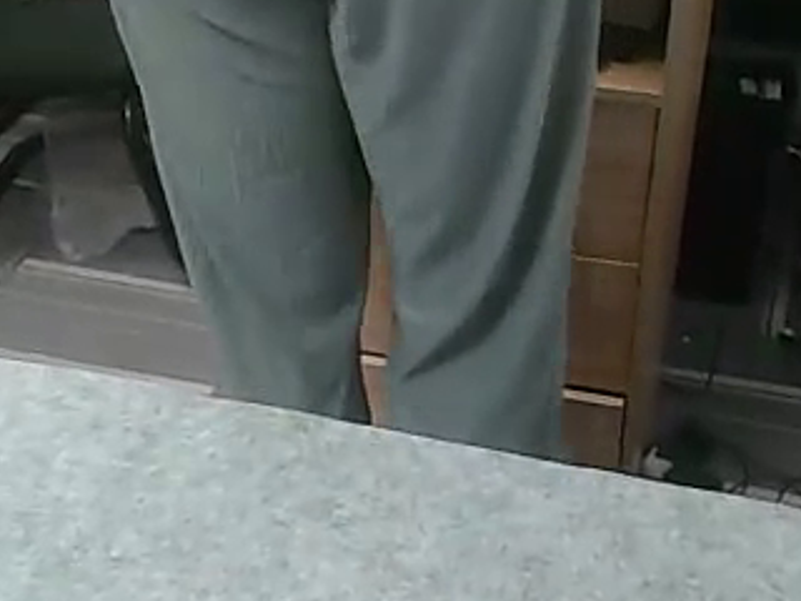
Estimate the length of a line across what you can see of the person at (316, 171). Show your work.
Real size ≈ 33.0 cm
Edge pixels: (161, 171), (581, 171)
Apparent size = 581 - 161 = 420 px
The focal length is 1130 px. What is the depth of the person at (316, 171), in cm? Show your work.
Distance = focal length × real size / apparent size = 1130 × 33.0 / 420 = 88.8 cm
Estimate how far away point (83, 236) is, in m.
1.83
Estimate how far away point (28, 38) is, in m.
1.54
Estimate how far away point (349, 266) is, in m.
0.96
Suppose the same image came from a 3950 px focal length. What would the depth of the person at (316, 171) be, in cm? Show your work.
Distance = focal length × real size / apparent size = 3950 × 33.0 / 420 = 310.4 cm
